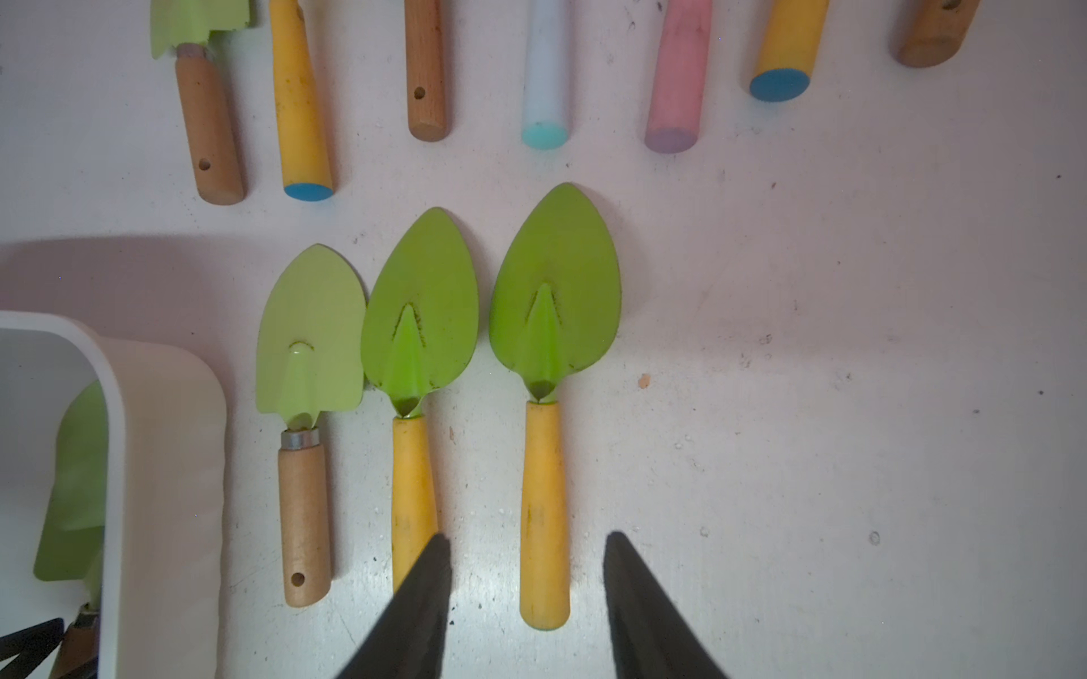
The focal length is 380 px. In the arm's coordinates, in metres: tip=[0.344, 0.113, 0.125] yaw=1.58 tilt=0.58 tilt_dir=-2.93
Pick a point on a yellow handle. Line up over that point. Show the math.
Yellow handle: pixel (545, 524)
Going straight down, the gripper lands at: (552, 471)
Offset right in the picture: about -0.003 m
Offset up in the picture: about -0.024 m
Picture right, in the arm's axes = (cos(yaw), sin(yaw)) = (cos(1.58), sin(1.58)) = (-0.009, 1.000)
Picture up, in the arm's axes = (-sin(yaw), cos(yaw)) = (-1.000, -0.009)
Move = offset right * picture right + offset up * picture up = -0.003 * (-0.009, 1.000) + (-0.024) * (-1.000, -0.009) = (0.024, -0.003) m
Goal = tip + move = (0.344, 0.113) + (0.024, -0.003) = (0.368, 0.110) m
Distance to move = sqrt(0.024^2 + (-0.003)^2) = 0.024 m
Lined up already (within 0.02 m)? 0.024 >= 0.02, so no
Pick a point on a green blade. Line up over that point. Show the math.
Green blade: pixel (556, 300)
Going straight down, the gripper lands at: (552, 471)
Offset right in the picture: about 0.003 m
Offset up in the picture: about 0.077 m
Picture right, in the arm's axes = (cos(yaw), sin(yaw)) = (cos(1.58), sin(1.58)) = (-0.009, 1.000)
Picture up, in the arm's axes = (-sin(yaw), cos(yaw)) = (-1.000, -0.009)
Move = offset right * picture right + offset up * picture up = 0.003 * (-0.009, 1.000) + 0.077 * (-1.000, -0.009) = (-0.077, 0.002) m
Goal = tip + move = (0.344, 0.113) + (-0.077, 0.002) = (0.267, 0.115) m
Distance to move = sqrt((-0.077)^2 + 0.002^2) = 0.077 m
Lined up already (within 0.02 m)? 0.077 >= 0.02, so no
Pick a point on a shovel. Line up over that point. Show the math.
Shovel: pixel (315, 309)
Going straight down, the gripper lands at: (552, 471)
Offset right in the picture: about -0.139 m
Offset up in the picture: about 0.078 m
Picture right, in the arm's axes = (cos(yaw), sin(yaw)) = (cos(1.58), sin(1.58)) = (-0.009, 1.000)
Picture up, in the arm's axes = (-sin(yaw), cos(yaw)) = (-1.000, -0.009)
Move = offset right * picture right + offset up * picture up = -0.139 * (-0.009, 1.000) + 0.078 * (-1.000, -0.009) = (-0.077, -0.140) m
Goal = tip + move = (0.344, 0.113) + (-0.077, -0.140) = (0.267, -0.027) m
Distance to move = sqrt((-0.077)^2 + (-0.140)^2) = 0.160 m
Lined up already (within 0.02 m)? 0.160 >= 0.02, so no
